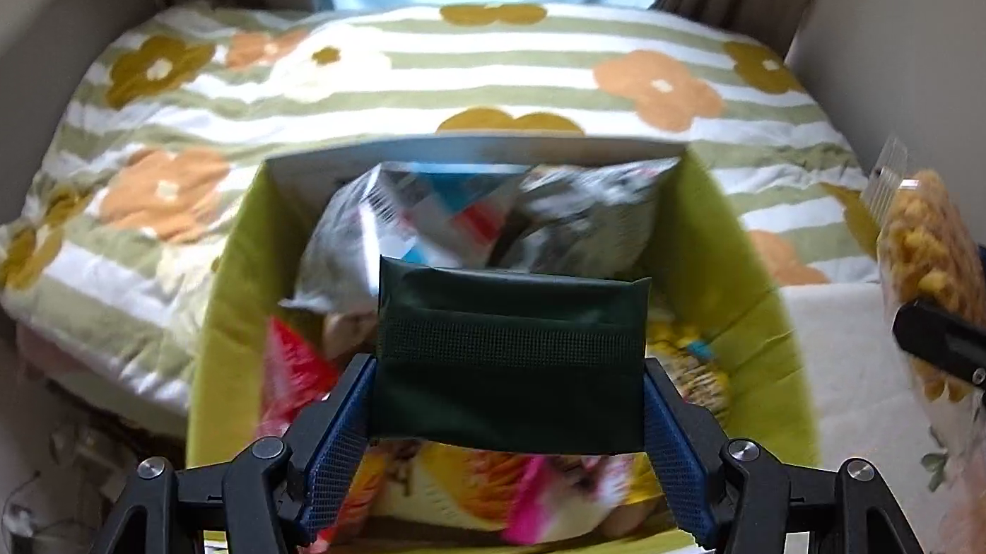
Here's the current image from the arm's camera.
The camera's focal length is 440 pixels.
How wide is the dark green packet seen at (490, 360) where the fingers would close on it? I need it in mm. 49 mm
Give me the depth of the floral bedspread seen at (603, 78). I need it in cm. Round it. 85 cm
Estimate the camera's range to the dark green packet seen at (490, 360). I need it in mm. 112 mm
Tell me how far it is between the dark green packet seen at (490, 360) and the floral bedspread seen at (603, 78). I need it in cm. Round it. 86 cm
